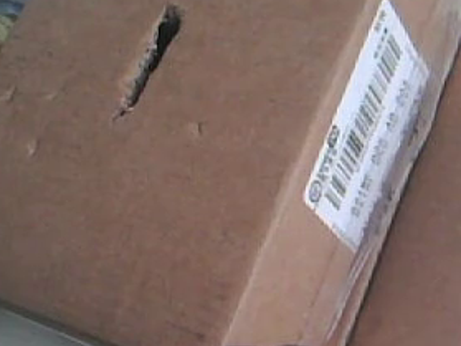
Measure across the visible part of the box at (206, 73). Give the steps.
Real span ~ 15.7 cm
Opposite edges: (27, 3), (413, 154)
Span in the image = sqrt((413 - 27)**2 + (154 - 3)**2) = 414 px
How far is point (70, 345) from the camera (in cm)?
36.6
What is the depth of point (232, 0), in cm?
27.8
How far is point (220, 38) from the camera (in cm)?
27.3
